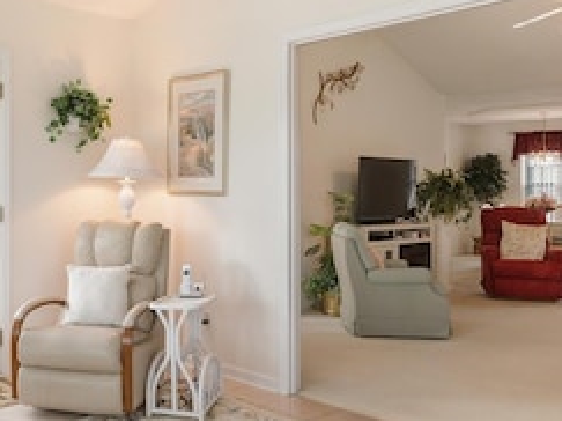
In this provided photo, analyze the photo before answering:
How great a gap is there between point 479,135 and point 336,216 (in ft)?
14.6

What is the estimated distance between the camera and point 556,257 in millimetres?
8456

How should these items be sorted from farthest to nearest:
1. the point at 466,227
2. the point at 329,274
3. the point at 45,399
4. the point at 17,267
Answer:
the point at 466,227, the point at 329,274, the point at 17,267, the point at 45,399

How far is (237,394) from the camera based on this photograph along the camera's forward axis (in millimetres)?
4163

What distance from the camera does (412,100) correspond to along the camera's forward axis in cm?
872

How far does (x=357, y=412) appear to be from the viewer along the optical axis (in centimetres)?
398

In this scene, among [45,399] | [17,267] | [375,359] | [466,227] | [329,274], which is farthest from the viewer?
[466,227]

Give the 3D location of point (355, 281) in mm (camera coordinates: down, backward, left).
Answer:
(618, -6208, -584)

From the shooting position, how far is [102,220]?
456cm

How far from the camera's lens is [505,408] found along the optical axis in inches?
167

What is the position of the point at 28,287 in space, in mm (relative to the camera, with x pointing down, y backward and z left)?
(538, -4342, 1735)

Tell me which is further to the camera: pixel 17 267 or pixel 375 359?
pixel 375 359

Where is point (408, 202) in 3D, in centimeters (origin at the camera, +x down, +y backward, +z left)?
(-10, -824, -136)

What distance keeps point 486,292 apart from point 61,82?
6074 mm

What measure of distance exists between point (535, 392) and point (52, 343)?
3015 mm

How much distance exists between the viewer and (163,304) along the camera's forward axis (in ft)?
12.0

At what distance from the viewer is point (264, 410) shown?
3.87 metres

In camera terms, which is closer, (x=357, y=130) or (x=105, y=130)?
(x=105, y=130)

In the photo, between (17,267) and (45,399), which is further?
(17,267)

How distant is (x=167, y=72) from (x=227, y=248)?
137 cm

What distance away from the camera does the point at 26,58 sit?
4304mm

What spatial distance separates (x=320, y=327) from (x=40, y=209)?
3.12 meters

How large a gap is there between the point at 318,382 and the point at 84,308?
1666 mm
